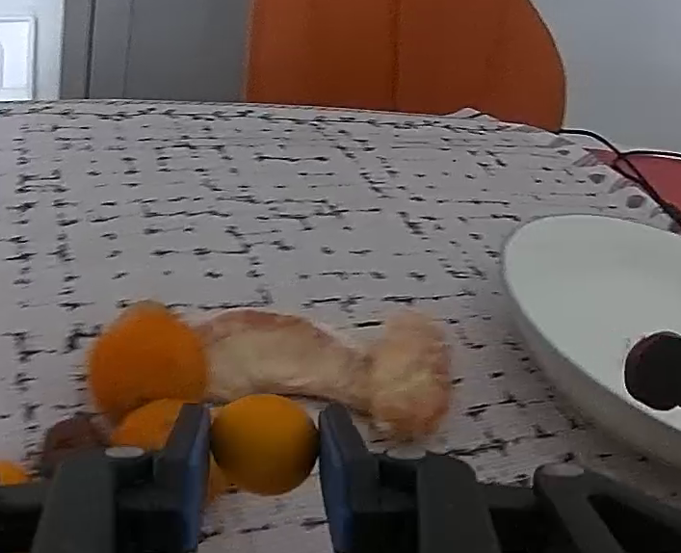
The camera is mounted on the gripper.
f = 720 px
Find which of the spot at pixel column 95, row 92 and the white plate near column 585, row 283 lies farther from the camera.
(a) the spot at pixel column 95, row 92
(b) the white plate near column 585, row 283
(a)
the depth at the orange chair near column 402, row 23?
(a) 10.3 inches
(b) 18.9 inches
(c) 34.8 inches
(c)
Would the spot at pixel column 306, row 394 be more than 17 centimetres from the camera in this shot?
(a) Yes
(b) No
(a)
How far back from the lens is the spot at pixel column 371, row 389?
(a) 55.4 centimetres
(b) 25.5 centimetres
(b)
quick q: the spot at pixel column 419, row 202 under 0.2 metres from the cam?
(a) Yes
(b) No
(b)
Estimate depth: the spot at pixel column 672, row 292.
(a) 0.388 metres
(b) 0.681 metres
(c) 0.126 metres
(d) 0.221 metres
(a)
